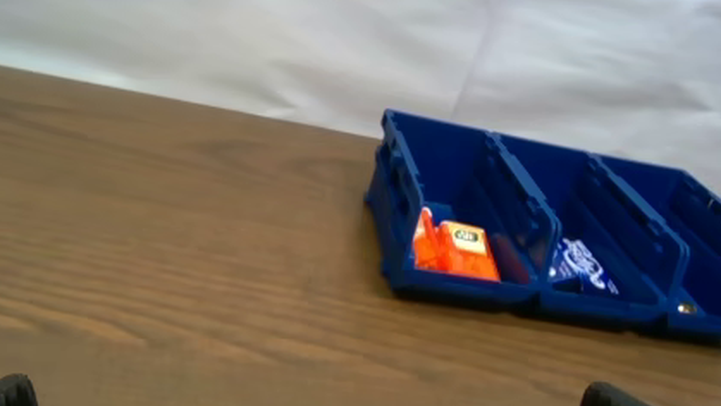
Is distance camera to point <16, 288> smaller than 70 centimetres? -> Yes
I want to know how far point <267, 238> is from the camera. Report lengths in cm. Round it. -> About 42 centimetres
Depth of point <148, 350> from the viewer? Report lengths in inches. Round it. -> About 12 inches
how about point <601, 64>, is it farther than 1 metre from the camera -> No
